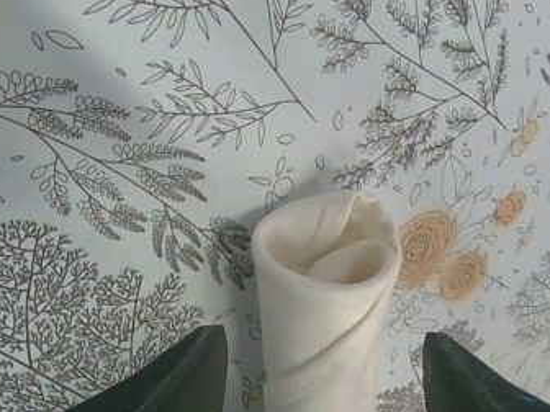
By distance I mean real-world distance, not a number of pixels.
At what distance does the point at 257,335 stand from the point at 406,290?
7.6 cm

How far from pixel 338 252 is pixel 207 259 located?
0.158ft

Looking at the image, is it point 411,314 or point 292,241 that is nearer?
point 292,241

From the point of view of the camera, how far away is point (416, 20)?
0.219 metres

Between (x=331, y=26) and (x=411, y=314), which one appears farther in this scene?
(x=411, y=314)

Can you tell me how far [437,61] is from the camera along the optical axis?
0.763 feet

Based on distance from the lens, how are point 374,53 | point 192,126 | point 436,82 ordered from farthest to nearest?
point 436,82 > point 374,53 > point 192,126

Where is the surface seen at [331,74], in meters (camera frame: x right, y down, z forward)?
(0.019, -0.042, 0.212)

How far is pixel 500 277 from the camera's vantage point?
32.0cm

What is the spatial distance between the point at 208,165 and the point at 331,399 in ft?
0.345

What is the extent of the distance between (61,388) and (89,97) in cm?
9.8

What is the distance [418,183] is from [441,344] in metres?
0.136

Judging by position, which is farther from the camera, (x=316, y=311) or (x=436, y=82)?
(x=436, y=82)

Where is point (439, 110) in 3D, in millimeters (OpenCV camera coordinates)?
(63, -36, 243)

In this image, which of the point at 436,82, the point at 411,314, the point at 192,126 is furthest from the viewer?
the point at 411,314

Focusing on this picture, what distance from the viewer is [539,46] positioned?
256 mm

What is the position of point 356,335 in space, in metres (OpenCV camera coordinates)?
(0.029, 0.046, 0.225)

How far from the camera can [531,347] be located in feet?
1.244

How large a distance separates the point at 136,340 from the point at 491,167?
0.541 feet

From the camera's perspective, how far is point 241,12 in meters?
0.186

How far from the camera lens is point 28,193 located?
17.9cm

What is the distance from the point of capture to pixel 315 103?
213 mm

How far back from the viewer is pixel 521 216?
30.6cm
